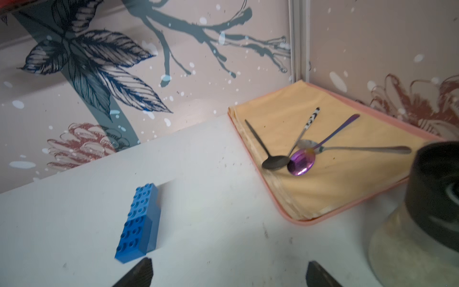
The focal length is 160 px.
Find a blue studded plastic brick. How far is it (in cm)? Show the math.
Pixel: (139, 235)
Endpoints: (127, 220), (157, 229)
Apparent span = √((157 − 127)² + (229 − 220)²) = 31 px
Actual span ≈ 4.3 cm
Distance = focal length × actual span / apparent span = 160 × 4.3 / 31 = 22.2 cm
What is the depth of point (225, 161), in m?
0.300
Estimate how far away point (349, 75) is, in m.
0.364
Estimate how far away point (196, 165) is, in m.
0.310
